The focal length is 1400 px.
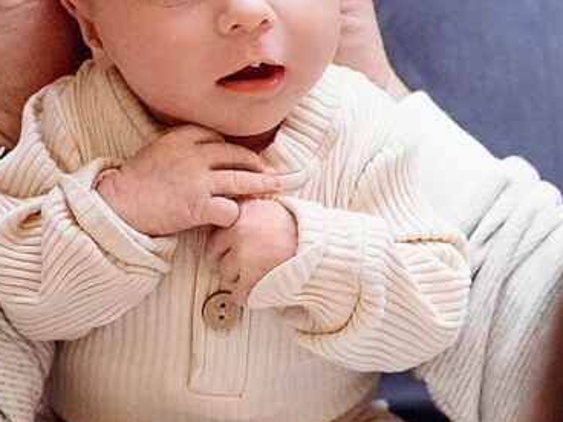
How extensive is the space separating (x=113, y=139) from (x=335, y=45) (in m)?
0.12

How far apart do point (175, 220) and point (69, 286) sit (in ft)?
0.19

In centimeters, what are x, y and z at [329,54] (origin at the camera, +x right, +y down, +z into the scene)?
(2, -7, 63)

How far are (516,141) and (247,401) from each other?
0.27 m

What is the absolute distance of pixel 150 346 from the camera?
68 centimetres

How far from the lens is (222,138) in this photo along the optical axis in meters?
0.66

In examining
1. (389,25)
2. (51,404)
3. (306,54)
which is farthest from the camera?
(389,25)

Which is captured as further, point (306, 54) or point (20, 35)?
point (20, 35)

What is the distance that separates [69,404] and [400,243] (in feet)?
0.65

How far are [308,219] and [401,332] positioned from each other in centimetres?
7

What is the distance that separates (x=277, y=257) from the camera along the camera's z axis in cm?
63

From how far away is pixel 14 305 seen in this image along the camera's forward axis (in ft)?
2.14

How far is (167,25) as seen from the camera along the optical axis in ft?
2.00

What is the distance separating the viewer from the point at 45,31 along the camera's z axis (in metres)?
0.76

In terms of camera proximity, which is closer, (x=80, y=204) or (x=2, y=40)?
(x=80, y=204)

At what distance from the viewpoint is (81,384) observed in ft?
2.31

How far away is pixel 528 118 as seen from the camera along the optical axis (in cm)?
86

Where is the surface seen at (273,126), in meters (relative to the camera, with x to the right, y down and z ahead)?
(0.00, -0.04, 0.66)

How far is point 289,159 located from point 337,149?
3cm

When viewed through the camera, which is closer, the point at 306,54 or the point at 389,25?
the point at 306,54

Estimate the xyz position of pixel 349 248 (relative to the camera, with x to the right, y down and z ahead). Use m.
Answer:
(0.03, 0.02, 0.63)

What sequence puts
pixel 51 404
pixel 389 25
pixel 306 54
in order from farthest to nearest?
pixel 389 25 → pixel 51 404 → pixel 306 54

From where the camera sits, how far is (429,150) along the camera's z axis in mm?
700
